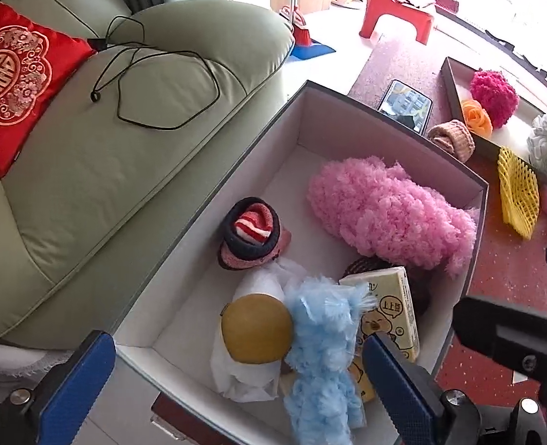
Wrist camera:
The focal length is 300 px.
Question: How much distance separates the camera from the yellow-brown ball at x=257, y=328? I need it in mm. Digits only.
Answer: 189

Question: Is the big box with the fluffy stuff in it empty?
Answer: No, it has several soft items in it.

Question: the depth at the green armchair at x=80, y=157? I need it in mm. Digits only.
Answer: 444

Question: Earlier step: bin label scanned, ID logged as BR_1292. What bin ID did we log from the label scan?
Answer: The logged bin ID was BR_1292.

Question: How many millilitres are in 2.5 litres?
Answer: 2.5 litres is 2500 millilitres.

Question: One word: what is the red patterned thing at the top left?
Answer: Cushion

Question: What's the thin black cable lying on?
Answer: The black cable is lying on the green sofa or armchair.

